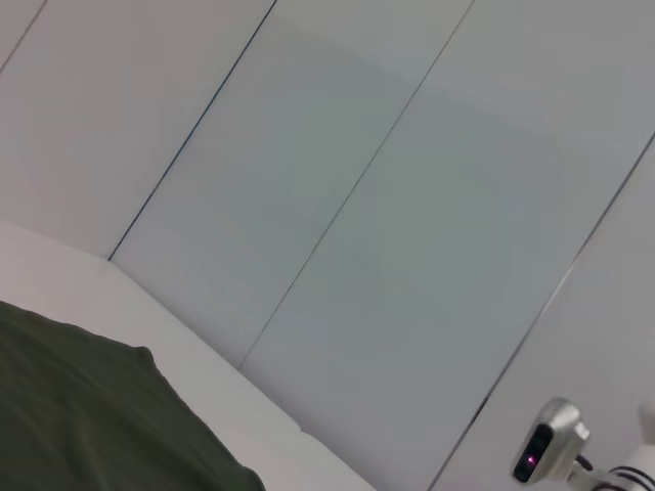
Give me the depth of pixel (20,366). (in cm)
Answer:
58.2 cm, roughly.
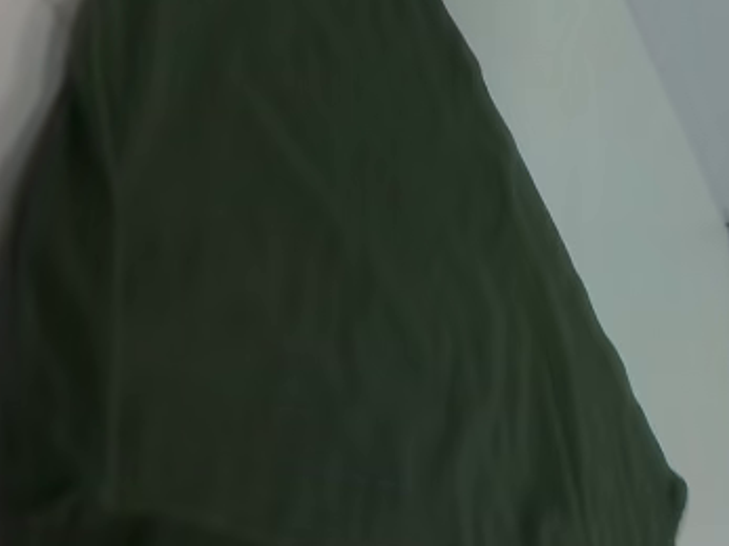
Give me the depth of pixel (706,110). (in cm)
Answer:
110.5 cm, roughly.
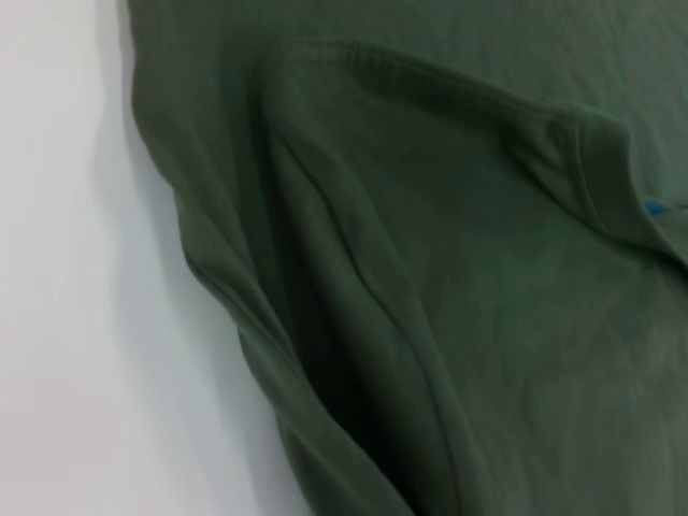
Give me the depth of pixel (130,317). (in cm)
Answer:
20.7 cm, roughly.
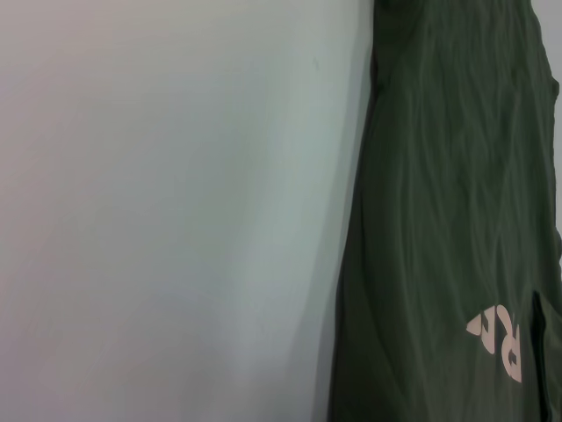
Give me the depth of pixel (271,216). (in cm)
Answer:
18.4 cm, roughly.
